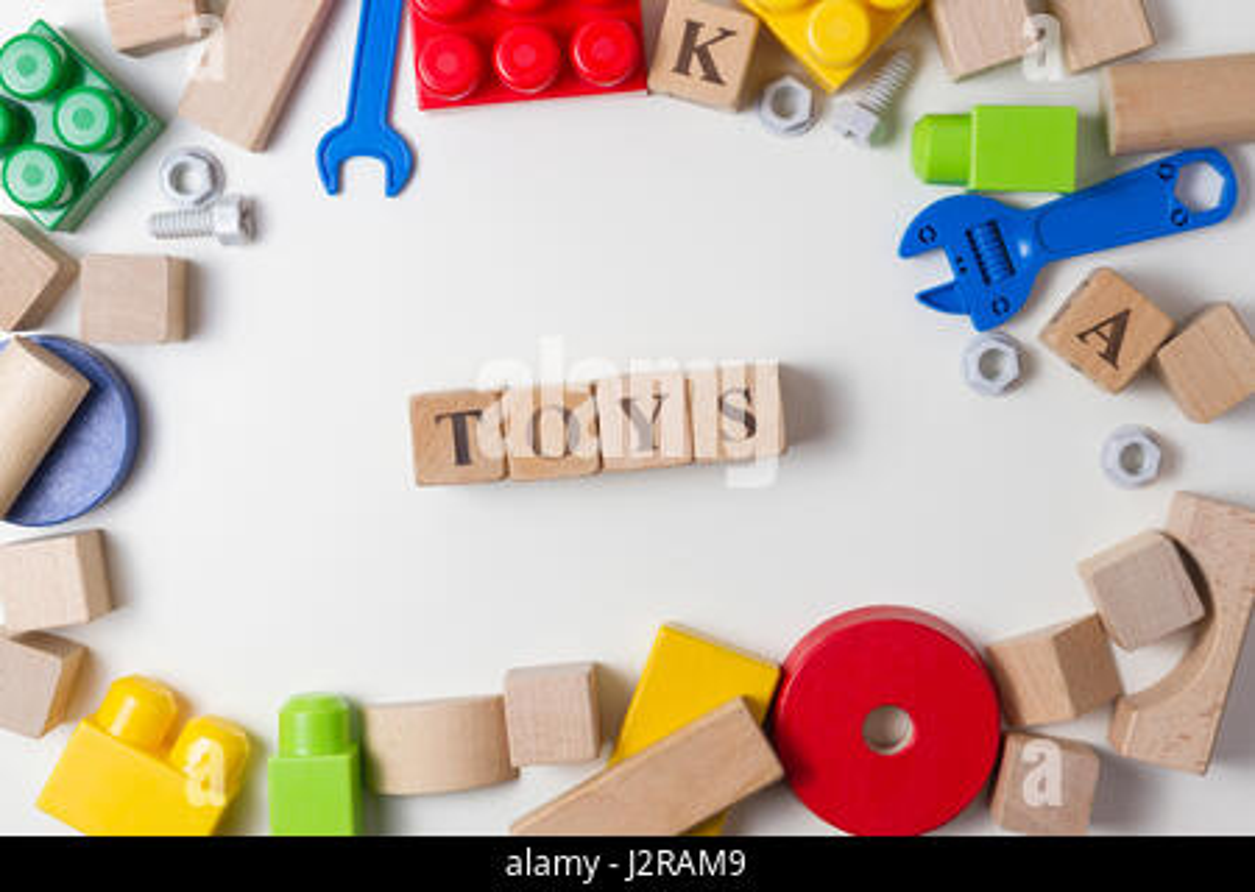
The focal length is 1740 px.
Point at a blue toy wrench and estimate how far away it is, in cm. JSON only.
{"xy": [1052, 232], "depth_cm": 61.5}
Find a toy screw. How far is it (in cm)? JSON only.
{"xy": [210, 221], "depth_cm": 62.4}
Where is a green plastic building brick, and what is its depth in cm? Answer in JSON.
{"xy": [999, 149], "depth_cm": 59.9}
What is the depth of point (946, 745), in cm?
62.2
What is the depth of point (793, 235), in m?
0.62
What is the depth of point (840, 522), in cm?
63.2
